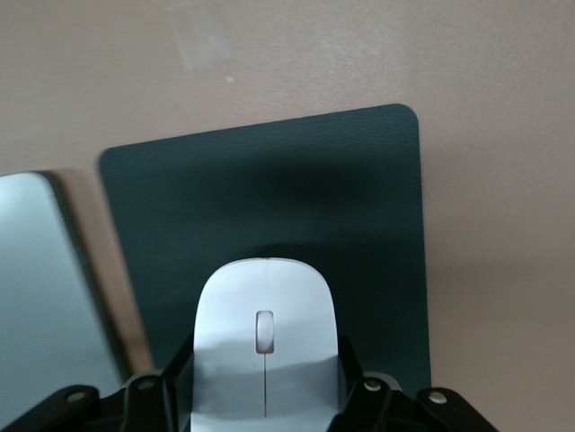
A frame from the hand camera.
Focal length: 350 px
**Question:** Give an estimate of the distance between the spot at 540,256 and the mouse near 266,347. (Unit: cm) Just the number.
**Answer:** 15

**Question:** Give me the depth of the mouse near 266,347. (Unit: cm) Just the number.
**Answer:** 14

**Question:** is the camera less than 30 centimetres away from the spot at 538,336
Answer yes or no.
**Answer:** yes

**Question:** Looking at this photo, what's the depth of the spot at 52,324? (Unit: cm) Just the number.
**Answer:** 19

**Question:** Between the spot at 205,157 and the spot at 538,336, what's the distance? (Unit: cm) Just the number.
**Answer:** 21

